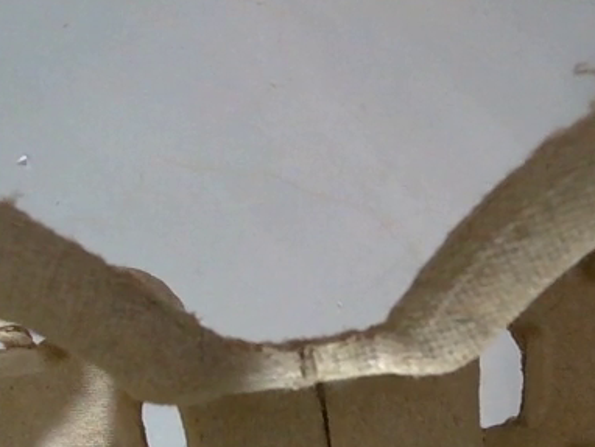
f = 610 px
Need depth of the carrier @ (528, 282) from the camera. Use m. 0.061m
What's the straight distance from the spot at pixel (92, 183) over to the carrier @ (528, 282)? Use m. 0.281m
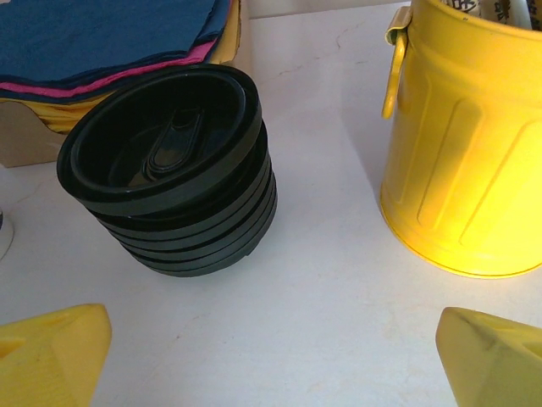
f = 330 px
Need depth of the yellow tin @ (466, 144) from the camera. Use m. 0.112m
What's the straight distance from the spot at pixel (349, 150) over to the yellow tin @ (466, 144)? Use m. 0.115m
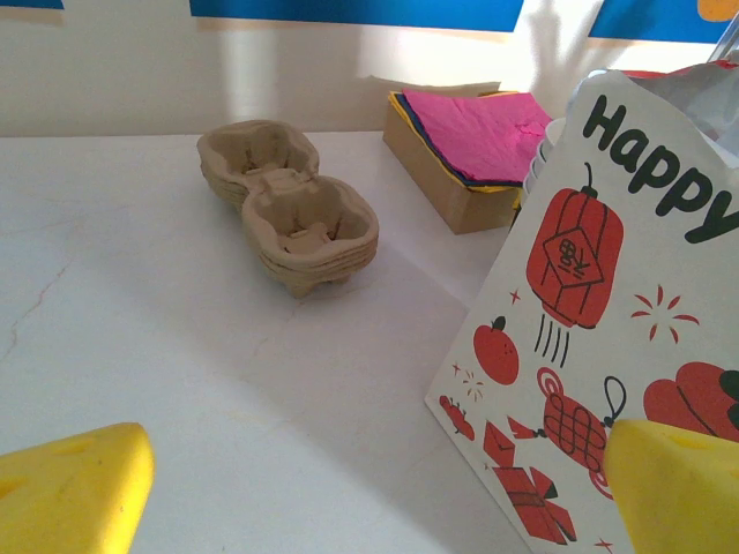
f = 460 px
Need depth of the spot at pixel (527, 462) from the camera. Use m. 0.260m
What's the straight distance from the spot at pixel (446, 311) over to the bag @ (554, 381)? Use m. 0.203m
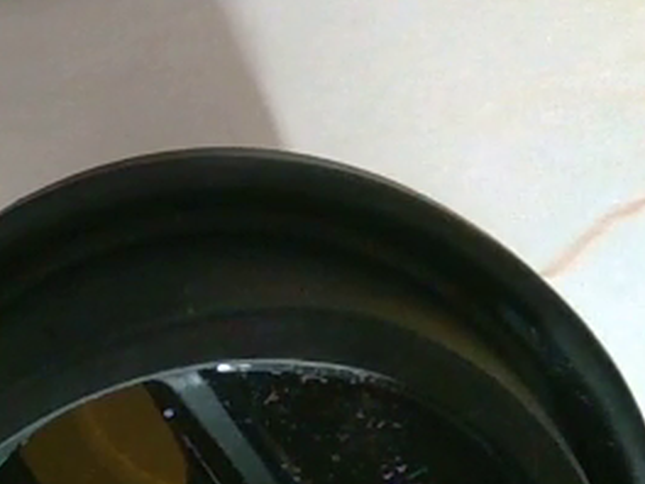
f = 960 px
Need depth of the table @ (467, 42) from the camera. Use m. 0.211m
What's the straight distance from the takeout coffee @ (235, 411) over to the table @ (467, 42)? Use m. 0.146m
